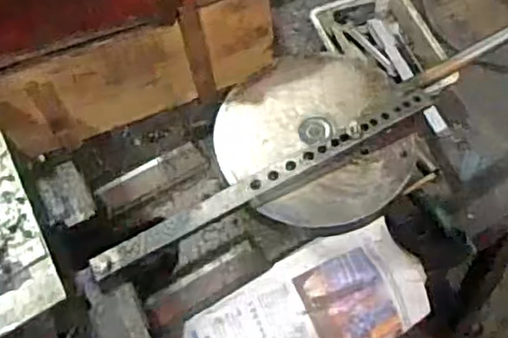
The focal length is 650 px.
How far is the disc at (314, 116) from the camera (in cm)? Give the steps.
Opposite edges: (212, 145), (417, 146)
Physical size ≈ 19.4 cm
Size in pixels = √((417 - 212)² + (146 - 145)²) = 205 px
Distance = focal length · physical size / size in pixels = 650 · 19.4 / 205 = 61.5 cm
